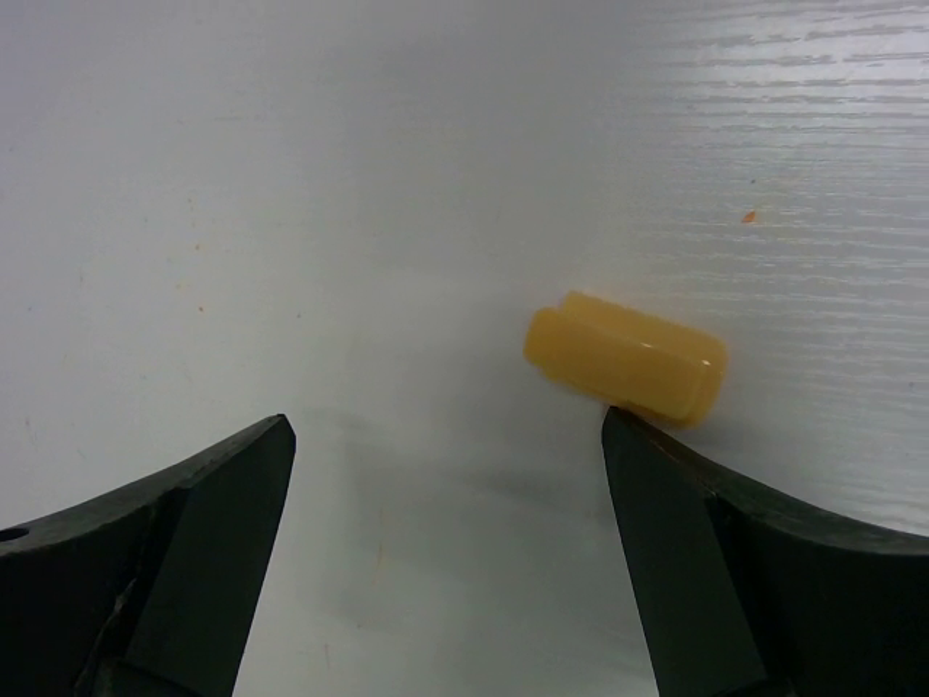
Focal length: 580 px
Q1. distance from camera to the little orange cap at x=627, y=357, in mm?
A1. ~140 mm.

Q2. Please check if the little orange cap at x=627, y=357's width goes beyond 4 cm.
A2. No.

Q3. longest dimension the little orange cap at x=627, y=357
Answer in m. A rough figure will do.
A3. ~0.05 m.

